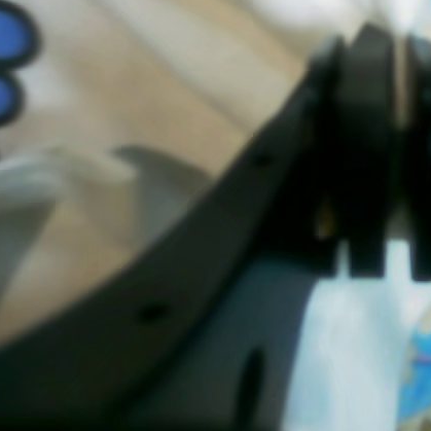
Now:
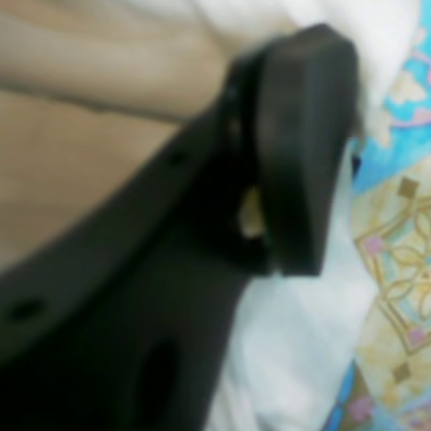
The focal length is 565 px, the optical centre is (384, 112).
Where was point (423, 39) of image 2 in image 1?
out of view
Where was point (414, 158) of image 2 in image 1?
out of view
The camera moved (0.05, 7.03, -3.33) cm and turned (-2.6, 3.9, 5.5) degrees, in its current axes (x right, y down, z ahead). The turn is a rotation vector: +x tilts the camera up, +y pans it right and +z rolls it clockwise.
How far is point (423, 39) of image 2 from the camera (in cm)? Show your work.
Match in image 1: out of view, so can't triangulate
Depth ~ 22.3 cm
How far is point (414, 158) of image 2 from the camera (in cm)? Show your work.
Match in image 1: out of view, so can't triangulate
Depth ~ 22.8 cm
